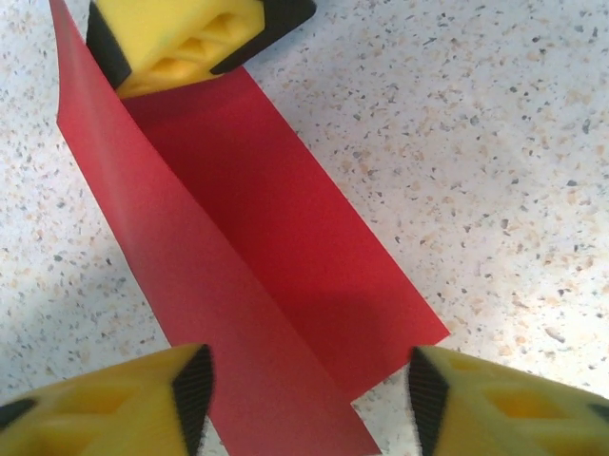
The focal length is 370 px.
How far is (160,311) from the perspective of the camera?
0.502 ft

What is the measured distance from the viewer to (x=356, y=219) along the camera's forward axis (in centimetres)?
14.4

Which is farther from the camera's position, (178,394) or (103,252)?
(103,252)

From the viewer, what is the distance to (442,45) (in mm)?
146

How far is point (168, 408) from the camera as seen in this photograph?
0.07 metres

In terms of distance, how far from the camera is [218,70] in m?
0.11

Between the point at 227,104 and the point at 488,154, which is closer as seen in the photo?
the point at 488,154

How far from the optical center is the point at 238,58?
4.23 inches

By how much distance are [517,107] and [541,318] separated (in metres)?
0.08

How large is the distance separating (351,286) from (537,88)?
100 millimetres

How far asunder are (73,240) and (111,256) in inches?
0.94

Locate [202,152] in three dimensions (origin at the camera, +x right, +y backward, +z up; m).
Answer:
(-0.046, -0.165, 0.034)

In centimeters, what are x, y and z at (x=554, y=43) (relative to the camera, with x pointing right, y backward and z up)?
(9.3, -13.6, 6.9)

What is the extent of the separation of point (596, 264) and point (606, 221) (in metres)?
0.01

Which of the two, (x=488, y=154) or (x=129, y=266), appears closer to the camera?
(x=488, y=154)

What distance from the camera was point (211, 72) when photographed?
111 mm

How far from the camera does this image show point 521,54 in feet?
0.45

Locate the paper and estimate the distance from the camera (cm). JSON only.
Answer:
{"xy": [285, 247], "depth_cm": 15.0}
